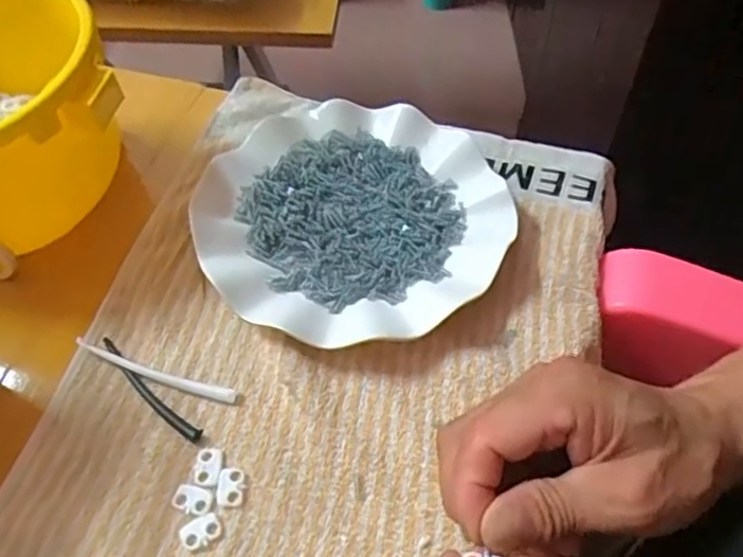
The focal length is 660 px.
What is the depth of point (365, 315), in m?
0.388
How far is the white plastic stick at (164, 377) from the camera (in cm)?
34.9
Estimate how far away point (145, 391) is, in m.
0.344
